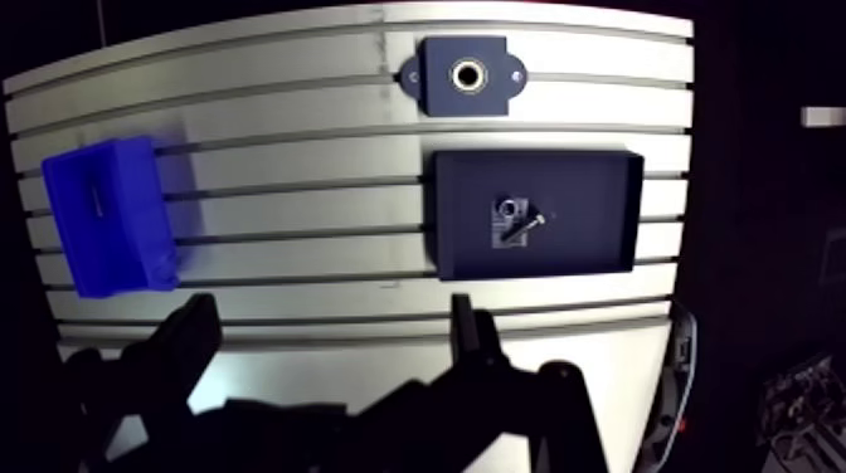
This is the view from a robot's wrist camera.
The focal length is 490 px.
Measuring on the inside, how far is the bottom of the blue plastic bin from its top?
7.6 centimeters.
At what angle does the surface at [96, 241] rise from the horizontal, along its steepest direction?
87°.
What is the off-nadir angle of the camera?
19°.
